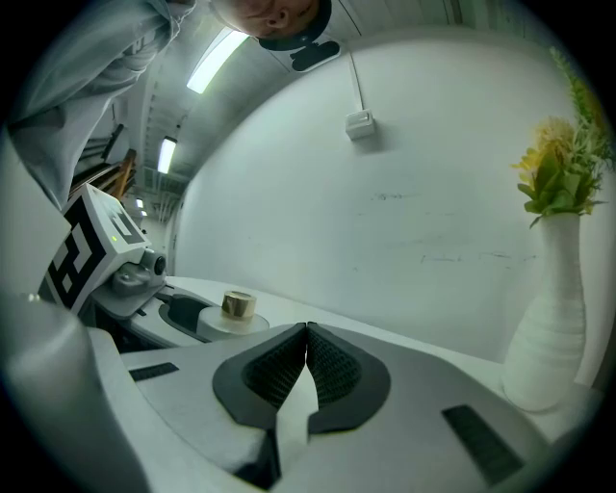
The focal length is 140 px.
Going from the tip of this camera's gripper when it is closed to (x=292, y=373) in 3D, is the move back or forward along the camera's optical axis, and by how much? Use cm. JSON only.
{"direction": "back", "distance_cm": 2.6}

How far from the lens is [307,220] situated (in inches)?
18.65

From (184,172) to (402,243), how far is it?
13.070ft

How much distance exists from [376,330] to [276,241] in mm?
432

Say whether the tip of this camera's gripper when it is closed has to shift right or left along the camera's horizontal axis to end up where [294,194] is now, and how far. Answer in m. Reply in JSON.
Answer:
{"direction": "left", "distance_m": 0.050}

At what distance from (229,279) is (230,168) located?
865 mm

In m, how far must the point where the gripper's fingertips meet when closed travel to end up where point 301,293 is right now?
0.348

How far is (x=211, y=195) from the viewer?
1176mm

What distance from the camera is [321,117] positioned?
1.713ft

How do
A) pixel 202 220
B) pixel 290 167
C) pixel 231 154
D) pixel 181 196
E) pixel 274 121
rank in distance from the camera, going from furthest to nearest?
1. pixel 181 196
2. pixel 202 220
3. pixel 231 154
4. pixel 274 121
5. pixel 290 167

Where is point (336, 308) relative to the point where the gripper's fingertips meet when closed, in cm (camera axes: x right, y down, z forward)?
(8.0, 11.2, 26.5)

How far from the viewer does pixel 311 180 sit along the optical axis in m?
0.493

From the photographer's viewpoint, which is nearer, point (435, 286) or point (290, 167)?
point (435, 286)

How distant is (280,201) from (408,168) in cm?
45.6

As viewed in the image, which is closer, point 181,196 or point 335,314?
point 335,314

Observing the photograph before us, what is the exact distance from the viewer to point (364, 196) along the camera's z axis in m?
0.374

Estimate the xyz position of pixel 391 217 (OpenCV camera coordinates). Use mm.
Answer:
(203, -74, 328)

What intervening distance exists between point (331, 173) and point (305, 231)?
21.0 cm

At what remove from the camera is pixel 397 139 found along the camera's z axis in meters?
0.334

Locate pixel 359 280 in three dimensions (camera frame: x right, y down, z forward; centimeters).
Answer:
(12.7, 8.4, 35.1)

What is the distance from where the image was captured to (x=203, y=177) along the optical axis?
1.569 m

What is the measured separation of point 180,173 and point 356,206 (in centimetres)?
389.1

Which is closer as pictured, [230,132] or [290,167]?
[290,167]

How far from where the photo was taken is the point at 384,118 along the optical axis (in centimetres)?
36.3

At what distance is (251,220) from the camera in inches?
26.44

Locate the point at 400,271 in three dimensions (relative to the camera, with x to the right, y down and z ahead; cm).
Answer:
(21.0, 5.5, 30.0)

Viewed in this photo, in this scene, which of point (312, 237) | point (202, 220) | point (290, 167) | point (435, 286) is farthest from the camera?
point (202, 220)
